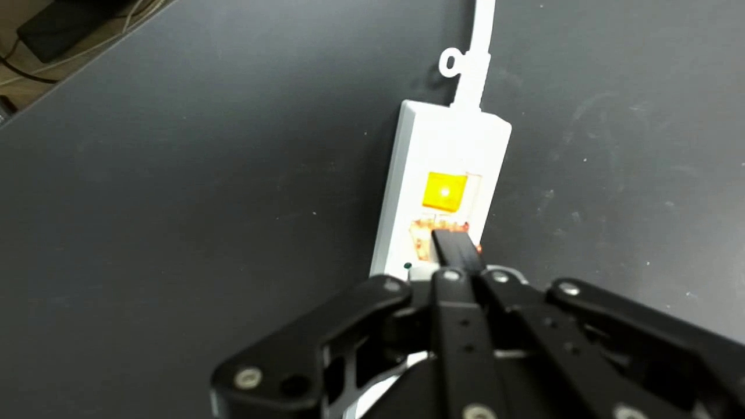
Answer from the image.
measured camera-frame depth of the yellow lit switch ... 23 cm
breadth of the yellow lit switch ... 2 cm
